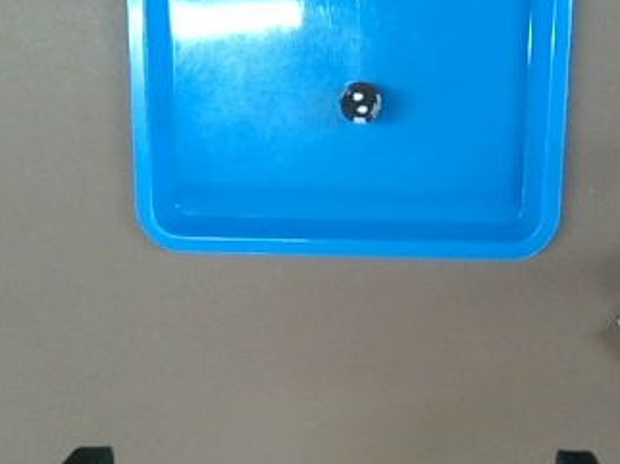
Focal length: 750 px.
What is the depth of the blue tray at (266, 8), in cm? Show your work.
Physical span ≈ 33.3 cm
Edge pixels: (132, 74), (567, 84)
Span in the image = √((567 - 132)² + (84 - 74)²) = 435 px
Depth = focal length · physical span / span in the image = 750 · 33.3 / 435 = 57.4 cm
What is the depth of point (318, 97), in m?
0.597
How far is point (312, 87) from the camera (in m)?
0.596
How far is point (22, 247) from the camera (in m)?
0.624
